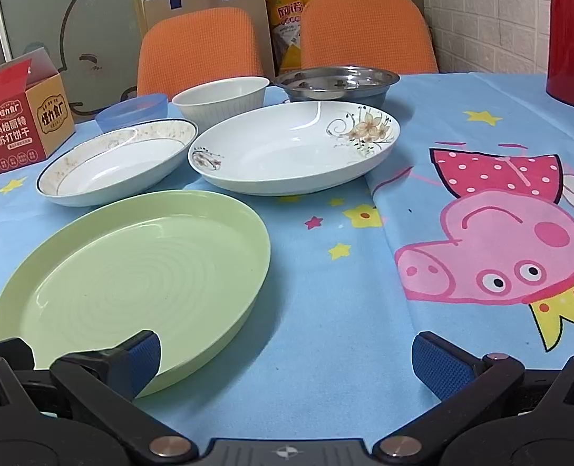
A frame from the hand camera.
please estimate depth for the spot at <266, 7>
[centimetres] 113.9 centimetres
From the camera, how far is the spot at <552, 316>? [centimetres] 16.4 centimetres
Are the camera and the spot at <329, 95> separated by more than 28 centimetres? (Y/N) Y
